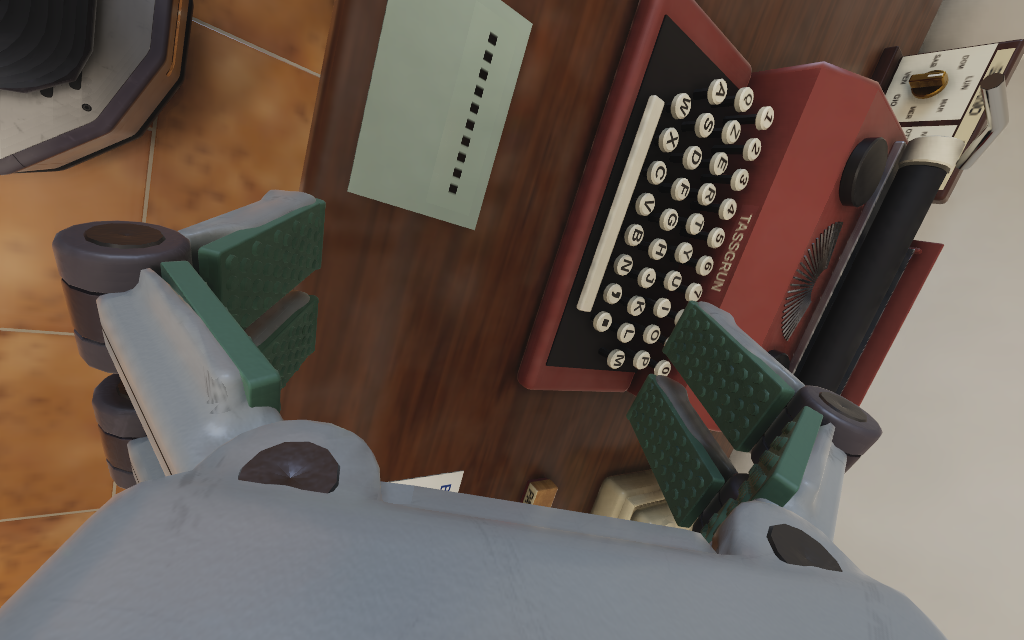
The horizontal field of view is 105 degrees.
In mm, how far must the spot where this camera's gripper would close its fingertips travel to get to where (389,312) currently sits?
140

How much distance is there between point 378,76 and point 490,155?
75 mm

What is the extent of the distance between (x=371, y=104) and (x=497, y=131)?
7.6cm

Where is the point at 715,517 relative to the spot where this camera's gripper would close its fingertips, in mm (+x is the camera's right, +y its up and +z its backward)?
(51, -44, 38)

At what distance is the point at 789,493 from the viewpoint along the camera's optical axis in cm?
5.9

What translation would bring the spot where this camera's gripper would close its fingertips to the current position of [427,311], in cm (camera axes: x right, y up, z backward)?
(-5.2, 0.7, -13.3)

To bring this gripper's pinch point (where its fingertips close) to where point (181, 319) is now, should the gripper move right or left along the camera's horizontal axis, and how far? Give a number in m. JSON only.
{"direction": "left", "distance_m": 0.039}

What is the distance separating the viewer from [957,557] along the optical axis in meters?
0.45

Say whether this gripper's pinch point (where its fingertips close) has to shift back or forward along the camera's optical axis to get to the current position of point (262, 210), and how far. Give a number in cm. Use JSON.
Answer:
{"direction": "back", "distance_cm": 4.2}

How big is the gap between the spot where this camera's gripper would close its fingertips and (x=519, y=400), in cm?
21.8

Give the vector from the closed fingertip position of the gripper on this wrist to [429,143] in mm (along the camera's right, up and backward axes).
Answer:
(-43, 102, -97)

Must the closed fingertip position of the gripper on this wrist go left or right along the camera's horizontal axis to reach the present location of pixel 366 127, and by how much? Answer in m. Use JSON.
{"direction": "left", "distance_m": 0.072}

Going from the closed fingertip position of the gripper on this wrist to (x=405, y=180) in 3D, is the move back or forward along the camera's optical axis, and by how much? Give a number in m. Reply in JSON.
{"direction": "forward", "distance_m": 0.097}

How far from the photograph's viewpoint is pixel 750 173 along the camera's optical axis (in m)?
0.32

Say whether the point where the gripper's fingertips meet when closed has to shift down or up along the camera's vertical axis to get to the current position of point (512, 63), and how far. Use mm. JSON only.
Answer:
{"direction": "up", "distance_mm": 155}

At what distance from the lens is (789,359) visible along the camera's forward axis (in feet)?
1.23

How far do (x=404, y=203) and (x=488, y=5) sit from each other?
0.12 m

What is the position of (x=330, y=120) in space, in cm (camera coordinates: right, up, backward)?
(-9.1, 10.1, -19.9)

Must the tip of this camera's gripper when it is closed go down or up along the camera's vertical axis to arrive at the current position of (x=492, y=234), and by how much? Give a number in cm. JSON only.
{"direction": "up", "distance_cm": 6.0}

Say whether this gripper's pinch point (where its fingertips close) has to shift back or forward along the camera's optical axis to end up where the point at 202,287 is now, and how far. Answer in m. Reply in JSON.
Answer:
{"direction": "back", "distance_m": 0.071}
